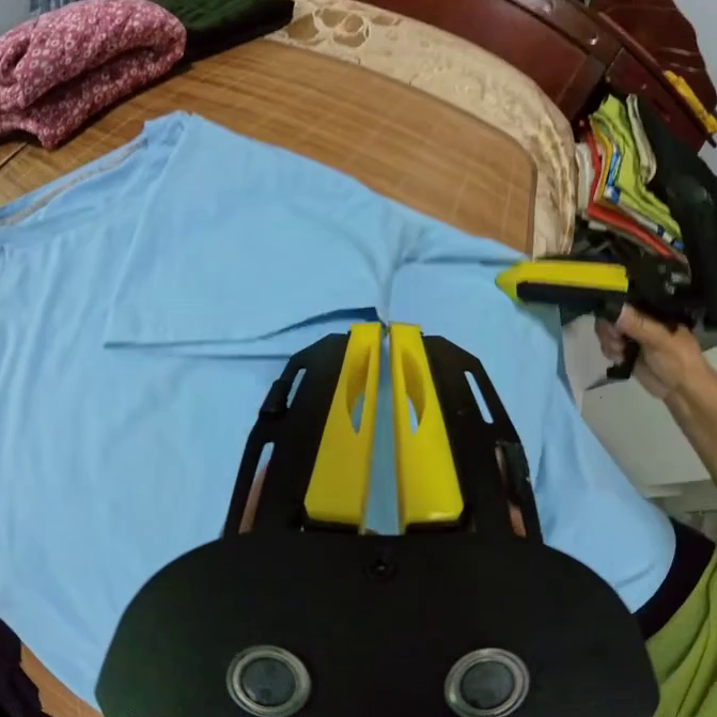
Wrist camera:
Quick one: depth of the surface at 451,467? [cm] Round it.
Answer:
7 cm
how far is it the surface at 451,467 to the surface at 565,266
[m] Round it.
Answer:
0.24 m
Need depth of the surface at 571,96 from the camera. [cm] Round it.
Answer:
39 cm
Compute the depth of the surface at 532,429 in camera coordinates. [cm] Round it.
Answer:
25 cm
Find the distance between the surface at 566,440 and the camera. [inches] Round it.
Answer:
10 in
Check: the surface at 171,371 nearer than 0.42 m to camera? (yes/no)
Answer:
yes
